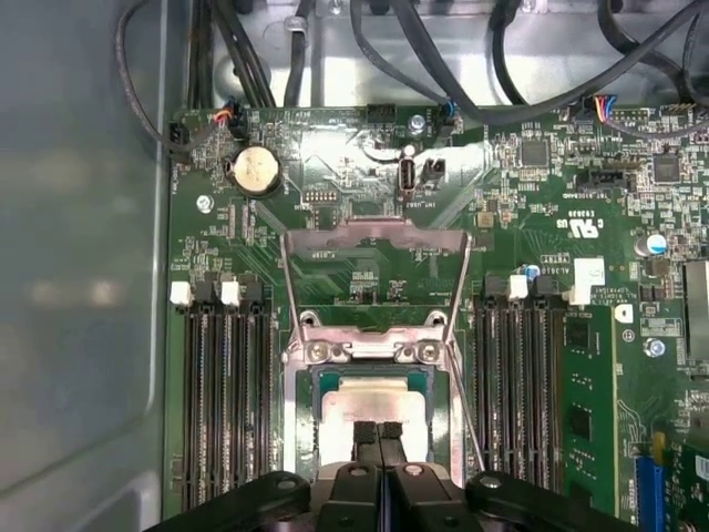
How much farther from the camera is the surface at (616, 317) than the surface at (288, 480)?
80 mm.
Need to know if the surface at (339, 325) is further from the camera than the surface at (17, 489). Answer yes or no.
Yes.
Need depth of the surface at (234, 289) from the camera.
174 mm.
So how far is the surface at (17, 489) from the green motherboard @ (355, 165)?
159 mm.
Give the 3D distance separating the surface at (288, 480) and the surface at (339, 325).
87 mm.
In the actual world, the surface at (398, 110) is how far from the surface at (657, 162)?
116 mm.
